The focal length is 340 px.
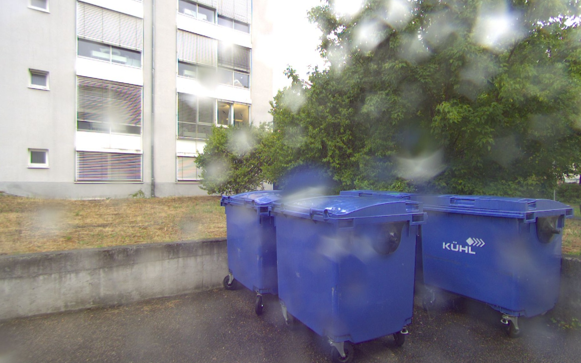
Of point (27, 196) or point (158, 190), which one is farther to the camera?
point (158, 190)

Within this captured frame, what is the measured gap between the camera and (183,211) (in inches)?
339

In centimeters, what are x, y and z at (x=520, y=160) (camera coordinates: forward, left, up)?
(840, -552, 47)

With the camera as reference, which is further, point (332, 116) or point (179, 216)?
point (332, 116)

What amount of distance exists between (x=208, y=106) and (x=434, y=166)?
12854 millimetres

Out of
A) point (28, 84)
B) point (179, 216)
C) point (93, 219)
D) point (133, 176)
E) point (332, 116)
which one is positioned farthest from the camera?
point (133, 176)

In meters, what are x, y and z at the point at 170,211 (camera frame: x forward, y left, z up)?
(8.38, 3.00, -0.71)

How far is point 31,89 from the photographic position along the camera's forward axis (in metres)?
13.2

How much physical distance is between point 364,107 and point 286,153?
3166 mm

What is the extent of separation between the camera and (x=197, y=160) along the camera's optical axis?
14349mm

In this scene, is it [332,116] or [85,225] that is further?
[332,116]

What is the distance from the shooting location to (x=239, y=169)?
13.2 m

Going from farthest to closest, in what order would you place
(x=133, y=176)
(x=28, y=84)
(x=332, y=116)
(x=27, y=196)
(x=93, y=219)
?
1. (x=133, y=176)
2. (x=28, y=84)
3. (x=27, y=196)
4. (x=332, y=116)
5. (x=93, y=219)

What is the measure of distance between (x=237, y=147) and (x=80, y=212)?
7.07 metres

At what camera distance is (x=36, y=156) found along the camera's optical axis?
1345 cm

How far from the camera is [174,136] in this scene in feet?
55.2

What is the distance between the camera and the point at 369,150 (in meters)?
8.25

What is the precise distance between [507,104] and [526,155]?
1.72 meters

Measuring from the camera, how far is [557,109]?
21.7ft

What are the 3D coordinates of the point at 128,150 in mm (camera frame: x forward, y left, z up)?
(15387, 7468, 1357)

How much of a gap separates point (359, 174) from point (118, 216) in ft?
18.5

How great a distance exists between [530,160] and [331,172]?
551cm

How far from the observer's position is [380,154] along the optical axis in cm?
798
